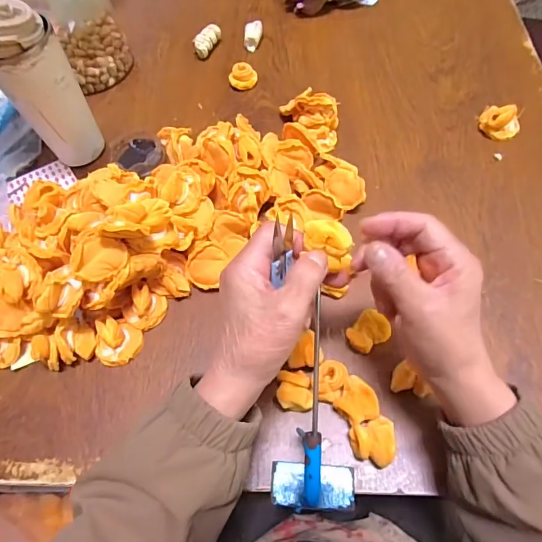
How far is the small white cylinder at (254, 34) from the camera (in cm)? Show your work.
Edge pixels: (254, 20), (252, 52)
Actual span ~ 4.9 cm
Span in pixels = sqrt((254 - 252)**2 + (52 - 20)**2) = 32 px
Focal length ~ 420 px
Depth = focal length * actual span / span in pixels = 420 * 4.9 / 32 = 64.3 cm
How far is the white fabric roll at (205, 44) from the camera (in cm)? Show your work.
Edge pixels: (217, 25), (196, 55)
Actual span ~ 5.7 cm
Span in pixels = sqrt((217 - 196)**2 + (55 - 25)**2) = 37 px
Depth = focal length * actual span / span in pixels = 420 * 5.7 / 37 = 64.7 cm
